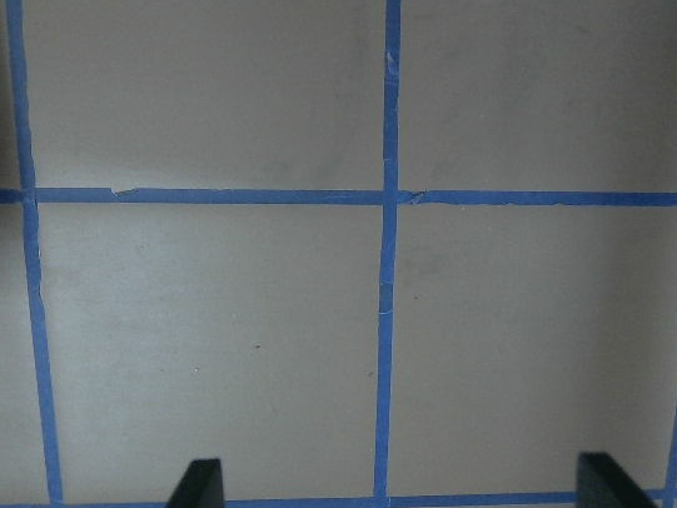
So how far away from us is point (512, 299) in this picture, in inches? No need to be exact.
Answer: Its depth is about 18 in.
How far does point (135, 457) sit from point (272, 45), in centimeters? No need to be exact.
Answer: Best guess: 33 cm.
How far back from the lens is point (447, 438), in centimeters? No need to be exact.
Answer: 47 cm.
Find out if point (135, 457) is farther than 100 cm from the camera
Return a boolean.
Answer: False
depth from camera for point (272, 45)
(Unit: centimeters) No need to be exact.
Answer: The camera is 40 cm from point (272, 45).
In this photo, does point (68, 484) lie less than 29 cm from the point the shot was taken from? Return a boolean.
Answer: False
